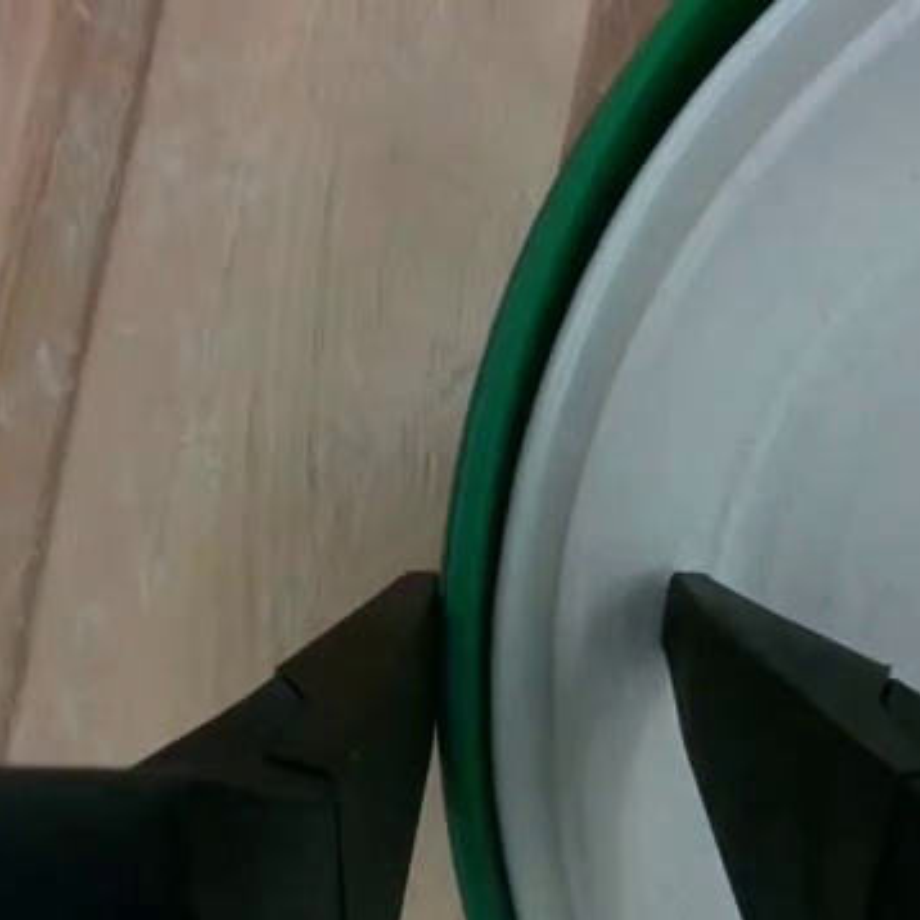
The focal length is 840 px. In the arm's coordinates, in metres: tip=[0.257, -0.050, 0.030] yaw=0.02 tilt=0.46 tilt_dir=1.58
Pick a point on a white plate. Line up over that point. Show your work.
White plate: at (916, 397)
Spot straight below the gripper: (553, 615)
Gap right in the picture: about 0.052 m
Gap up in the picture: about 0.029 m
Picture right, in the arm's axes = (cos(yaw), sin(yaw)) = (cos(0.02), sin(0.02)) = (1.000, 0.020)
Picture up, in the arm's axes = (-sin(yaw), cos(yaw)) = (-0.020, 1.000)
Move = gap right * picture right + gap up * picture up = 0.052 * (1.000, 0.020) + 0.029 * (-0.020, 1.000) = (0.051, 0.030) m
New position = tip + move = (0.257, -0.050) + (0.051, 0.030) = (0.308, -0.020) m
Distance to move = sqrt(0.051^2 + 0.030^2) = 0.059 m
Already lined up (within 0.02 m)? 0.059 >= 0.02, so no
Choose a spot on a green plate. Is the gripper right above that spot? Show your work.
Green plate: at (463, 749)
Spot straight below the gripper: (553, 615)
Gap right in the picture: about -0.011 m
Gap up in the picture: about -0.015 m
Picture right, in the arm's axes = (cos(yaw), sin(yaw)) = (cos(0.02), sin(0.02)) = (1.000, 0.020)
Picture up, in the arm's axes = (-sin(yaw), cos(yaw)) = (-0.020, 1.000)
Move = gap right * picture right + gap up * picture up = -0.011 * (1.000, 0.020) + (-0.015) * (-0.020, 1.000) = (-0.011, -0.015) m
New position = tip + move = (0.257, -0.050) + (-0.011, -0.015) = (0.246, -0.065) m
Distance to move = sqrt((-0.011)^2 + (-0.015)^2) = 0.019 m
Lined up (within 0.02 m)? 0.019 < 0.02, so yes
